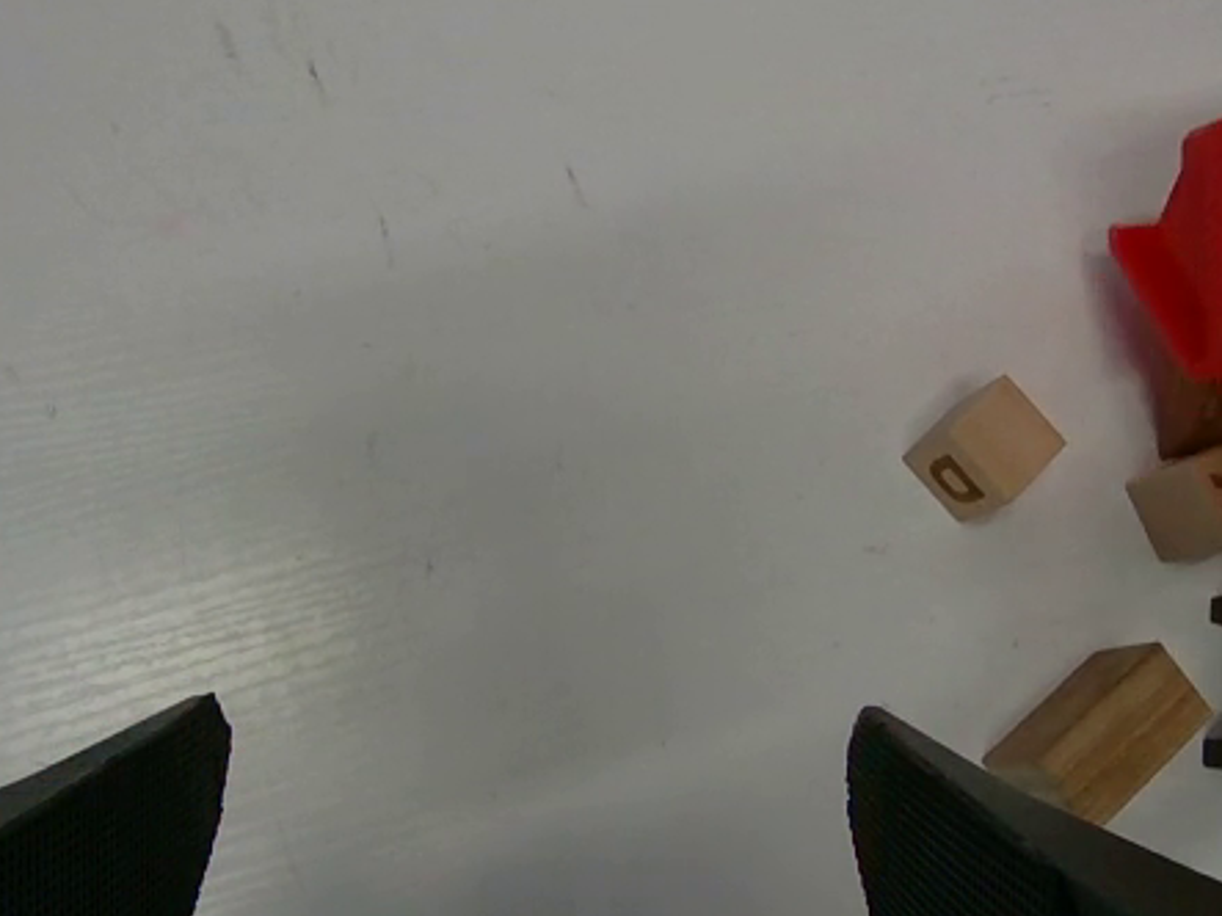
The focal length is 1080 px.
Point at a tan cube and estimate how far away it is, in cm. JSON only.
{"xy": [991, 448], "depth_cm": 33.0}
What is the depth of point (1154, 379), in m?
0.382
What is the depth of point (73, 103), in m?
0.321
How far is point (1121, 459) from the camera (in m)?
0.374
